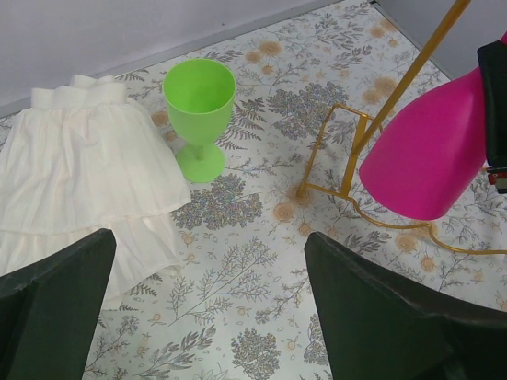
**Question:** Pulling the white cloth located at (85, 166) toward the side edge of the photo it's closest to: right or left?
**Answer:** Left.

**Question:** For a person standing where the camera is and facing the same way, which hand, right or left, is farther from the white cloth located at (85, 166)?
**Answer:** Right.

